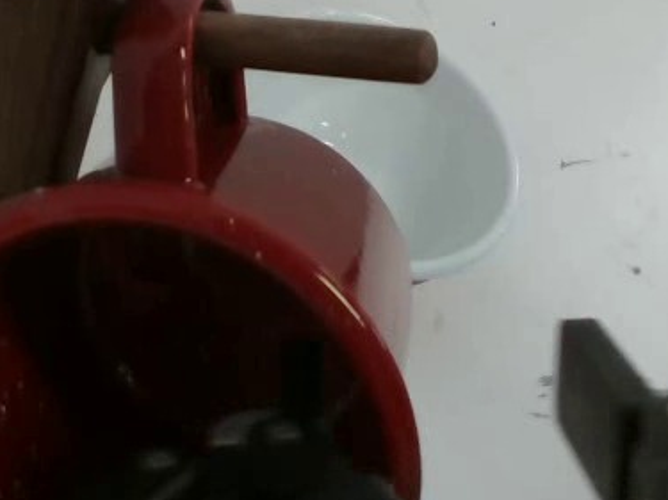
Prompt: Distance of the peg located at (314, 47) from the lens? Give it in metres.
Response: 0.181

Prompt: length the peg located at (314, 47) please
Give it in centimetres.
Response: 4.1

